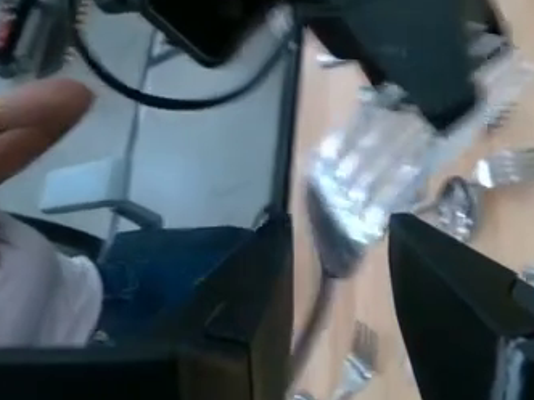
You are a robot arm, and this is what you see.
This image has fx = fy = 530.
> How far to the left or right of where the gripper is pointing is the silver fork at x=361, y=362? (Unit: inches)
Approximately 2.0 inches right.
> The silver fork at x=361, y=362 - up or down from the gripper axis in the wrist image?
It has to go down to point at the silver fork at x=361, y=362.
> how much further does the gripper need to advance to be level with the silver fork at x=361, y=362
(Unit: inches)
Approx. 11.0 inches.
